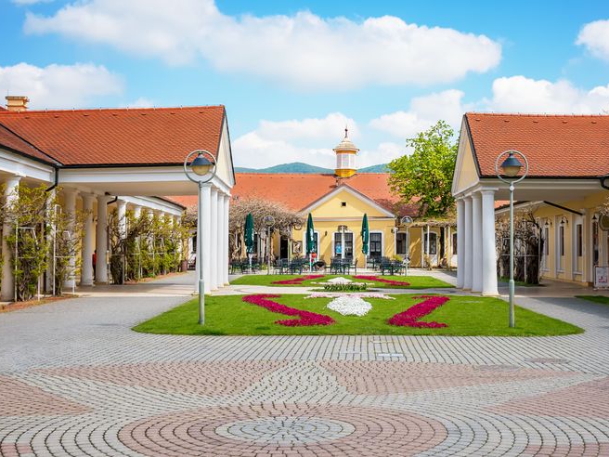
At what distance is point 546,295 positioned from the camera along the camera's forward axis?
2250cm

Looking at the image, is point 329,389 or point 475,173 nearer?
point 329,389

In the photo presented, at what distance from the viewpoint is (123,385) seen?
837cm

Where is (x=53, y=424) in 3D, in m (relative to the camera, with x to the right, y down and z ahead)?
(-2.04, 1.60, 6.51)

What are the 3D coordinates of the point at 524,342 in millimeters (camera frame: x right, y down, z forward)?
(3442, 1775, 12067)

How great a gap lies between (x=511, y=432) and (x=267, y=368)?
4015mm

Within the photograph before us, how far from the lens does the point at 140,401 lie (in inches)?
296

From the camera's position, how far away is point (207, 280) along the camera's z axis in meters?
23.6

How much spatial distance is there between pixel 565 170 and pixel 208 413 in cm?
1737

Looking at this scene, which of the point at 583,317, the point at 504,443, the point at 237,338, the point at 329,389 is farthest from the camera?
the point at 583,317

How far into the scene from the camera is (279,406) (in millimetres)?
7202

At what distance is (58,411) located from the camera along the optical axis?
277 inches

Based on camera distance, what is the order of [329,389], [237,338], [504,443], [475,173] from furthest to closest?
1. [475,173]
2. [237,338]
3. [329,389]
4. [504,443]

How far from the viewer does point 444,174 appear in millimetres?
44168

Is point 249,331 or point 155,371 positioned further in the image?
point 249,331

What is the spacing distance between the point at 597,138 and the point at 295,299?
1119 cm

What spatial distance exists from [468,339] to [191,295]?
11770mm

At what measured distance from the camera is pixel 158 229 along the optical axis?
3246 centimetres

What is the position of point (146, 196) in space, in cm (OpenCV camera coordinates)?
(-685, -139, 3445)

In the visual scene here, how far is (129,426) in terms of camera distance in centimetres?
642

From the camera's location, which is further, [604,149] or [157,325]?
[604,149]

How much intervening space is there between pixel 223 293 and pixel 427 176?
24501 mm

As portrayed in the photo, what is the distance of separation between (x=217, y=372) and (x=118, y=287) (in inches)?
737
